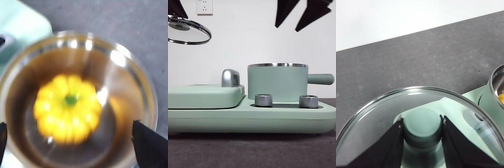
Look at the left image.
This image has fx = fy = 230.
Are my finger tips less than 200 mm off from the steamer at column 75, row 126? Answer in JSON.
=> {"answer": true}
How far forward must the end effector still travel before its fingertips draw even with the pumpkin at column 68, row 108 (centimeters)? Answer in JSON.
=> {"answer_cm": 11.6}
